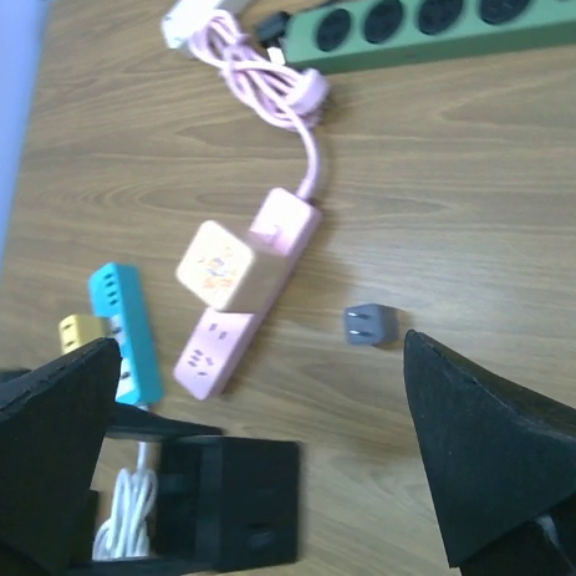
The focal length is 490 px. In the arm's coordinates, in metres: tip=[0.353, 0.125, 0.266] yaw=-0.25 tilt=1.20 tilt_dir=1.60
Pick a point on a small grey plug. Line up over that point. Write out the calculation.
Small grey plug: pixel (370, 324)
Going straight down, the gripper lands at: (473, 372)
Error right in the picture ≈ -0.057 m
Error up in the picture ≈ 0.035 m
Picture right, in the arm's axes = (cos(yaw), sin(yaw)) = (cos(-0.25), sin(-0.25)) = (0.969, -0.247)
Picture up, in the arm's axes = (-sin(yaw), cos(yaw)) = (0.247, 0.969)
Move = error right * picture right + error up * picture up = -0.057 * (0.969, -0.247) + 0.035 * (0.247, 0.969) = (-0.047, 0.048) m
Target = tip + move = (0.353, 0.125) + (-0.047, 0.048) = (0.306, 0.173) m
Length of the move = sqrt((-0.047)^2 + 0.048^2) = 0.067 m
Lined up already (within 0.02 m)? 0.067 >= 0.02, so no
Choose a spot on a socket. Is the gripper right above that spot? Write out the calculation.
Socket: pixel (483, 16)
Going straight down, the gripper lands at: (473, 372)
Error right in the picture ≈ 0.044 m
Error up in the picture ≈ 0.235 m
Picture right, in the arm's axes = (cos(yaw), sin(yaw)) = (cos(-0.25), sin(-0.25)) = (0.969, -0.247)
Picture up, in the arm's axes = (-sin(yaw), cos(yaw)) = (0.247, 0.969)
Move = error right * picture right + error up * picture up = 0.044 * (0.969, -0.247) + 0.235 * (0.247, 0.969) = (0.101, 0.217) m
Target = tip + move = (0.353, 0.125) + (0.101, 0.217) = (0.454, 0.342) m
Length of the move = sqrt(0.101^2 + 0.217^2) = 0.239 m
Lined up (within 0.02 m)? 0.239 >= 0.02, so no
